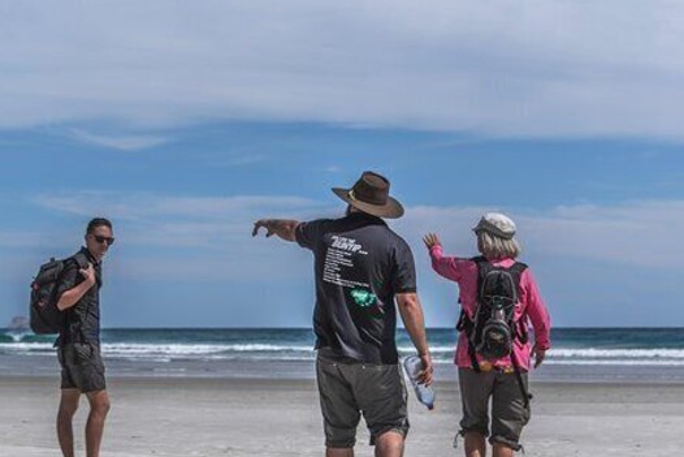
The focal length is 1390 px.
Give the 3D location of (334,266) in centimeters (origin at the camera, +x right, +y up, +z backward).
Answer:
(-4, -20, -736)

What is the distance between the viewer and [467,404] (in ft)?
25.7

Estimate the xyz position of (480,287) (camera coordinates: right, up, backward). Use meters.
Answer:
(0.77, -0.33, -7.78)

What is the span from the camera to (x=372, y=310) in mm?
7344

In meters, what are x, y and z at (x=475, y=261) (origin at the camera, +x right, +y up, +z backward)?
(0.75, -0.18, -7.89)

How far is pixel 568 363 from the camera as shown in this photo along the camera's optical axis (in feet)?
130

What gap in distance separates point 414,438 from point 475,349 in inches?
218

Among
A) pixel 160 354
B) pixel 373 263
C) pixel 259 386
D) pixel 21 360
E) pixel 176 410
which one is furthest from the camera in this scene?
pixel 160 354

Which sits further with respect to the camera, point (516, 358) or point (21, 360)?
point (21, 360)

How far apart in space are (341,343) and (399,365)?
0.35 meters

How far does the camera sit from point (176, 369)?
33632 millimetres

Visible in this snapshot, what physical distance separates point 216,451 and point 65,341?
3.07 metres

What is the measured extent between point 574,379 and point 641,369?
26.1ft

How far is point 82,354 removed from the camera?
9.17 m

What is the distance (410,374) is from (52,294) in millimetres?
2777

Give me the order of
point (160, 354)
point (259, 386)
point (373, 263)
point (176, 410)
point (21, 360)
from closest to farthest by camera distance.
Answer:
point (373, 263), point (176, 410), point (259, 386), point (21, 360), point (160, 354)

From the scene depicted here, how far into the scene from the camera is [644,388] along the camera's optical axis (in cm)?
2359

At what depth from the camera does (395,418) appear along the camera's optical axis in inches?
291

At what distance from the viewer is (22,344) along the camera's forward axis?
6329cm

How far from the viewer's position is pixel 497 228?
781cm

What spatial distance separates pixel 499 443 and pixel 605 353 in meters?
43.8

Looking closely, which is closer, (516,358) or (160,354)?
(516,358)

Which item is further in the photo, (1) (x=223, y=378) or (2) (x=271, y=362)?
(2) (x=271, y=362)
